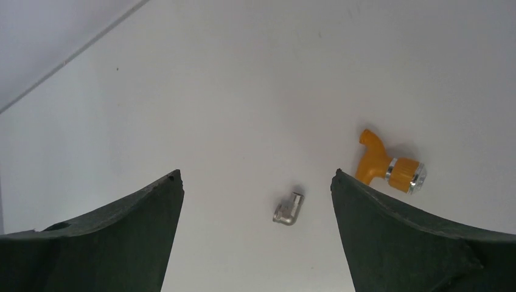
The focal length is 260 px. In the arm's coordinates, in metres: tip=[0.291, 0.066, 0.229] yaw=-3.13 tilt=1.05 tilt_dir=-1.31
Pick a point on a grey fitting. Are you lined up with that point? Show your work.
Grey fitting: pixel (287, 210)
Where the gripper would land if lowered straight down: (322, 174)
Gap right in the image ~ -0.047 m
Gap up in the image ~ -0.048 m
Image right, in the arm's axes = (cos(yaw), sin(yaw)) = (cos(-3.13), sin(-3.13)) = (-1.000, -0.012)
Image up, in the arm's axes = (-sin(yaw), cos(yaw)) = (0.012, -1.000)
Move = gap right * image right + gap up * image up = -0.047 * (-1.000, -0.012) + (-0.048) * (0.012, -1.000) = (0.046, 0.049) m
Target = tip + move = (0.291, 0.066) + (0.046, 0.049) = (0.337, 0.115) m
Distance to move = sqrt(0.046**2 + 0.049**2) = 0.067 m
Lined up (within 0.02 m)? 0.067 >= 0.02, so no
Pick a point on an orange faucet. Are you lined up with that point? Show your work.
Orange faucet: pixel (403, 171)
Where the gripper would land if lowered straight down: (322, 174)
Gap right in the image ~ 0.095 m
Gap up in the image ~ 0.004 m
Image right, in the arm's axes = (cos(yaw), sin(yaw)) = (cos(-3.13), sin(-3.13)) = (-1.000, -0.012)
Image up, in the arm's axes = (-sin(yaw), cos(yaw)) = (0.012, -1.000)
Move = gap right * image right + gap up * image up = 0.095 * (-1.000, -0.012) + 0.004 * (0.012, -1.000) = (-0.095, -0.005) m
Target = tip + move = (0.291, 0.066) + (-0.095, -0.005) = (0.196, 0.061) m
Distance to move = sqrt((-0.095)**2 + (-0.005)**2) = 0.095 m
Lined up (within 0.02 m)? 0.095 >= 0.02, so no
